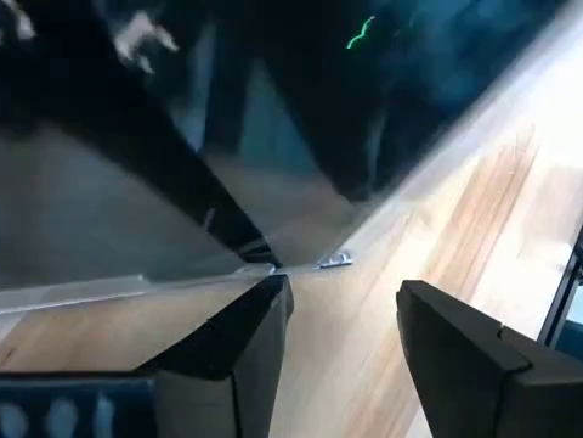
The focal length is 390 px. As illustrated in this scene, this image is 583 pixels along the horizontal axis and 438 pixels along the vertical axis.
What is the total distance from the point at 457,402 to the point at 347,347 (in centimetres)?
5.9

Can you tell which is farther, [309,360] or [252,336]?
[309,360]

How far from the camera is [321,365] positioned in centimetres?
12.1

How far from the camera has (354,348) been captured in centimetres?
12.9

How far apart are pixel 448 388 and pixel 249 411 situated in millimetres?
38

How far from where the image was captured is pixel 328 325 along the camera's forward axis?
12.3 cm

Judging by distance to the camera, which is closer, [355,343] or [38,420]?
[38,420]

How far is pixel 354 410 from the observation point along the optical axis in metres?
0.129

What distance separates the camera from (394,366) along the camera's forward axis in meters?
0.139

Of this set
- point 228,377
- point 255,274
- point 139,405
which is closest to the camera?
point 139,405

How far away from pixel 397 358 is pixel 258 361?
0.278 ft

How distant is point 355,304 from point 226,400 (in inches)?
3.16

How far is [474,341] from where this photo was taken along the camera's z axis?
0.066m

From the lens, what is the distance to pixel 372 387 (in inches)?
5.24

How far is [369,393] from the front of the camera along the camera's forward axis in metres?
0.132

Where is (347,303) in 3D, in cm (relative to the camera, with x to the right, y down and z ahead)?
(1.9, 2.8, 12.7)

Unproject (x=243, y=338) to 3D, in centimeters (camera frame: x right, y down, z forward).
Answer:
(-0.8, 2.1, 6.8)
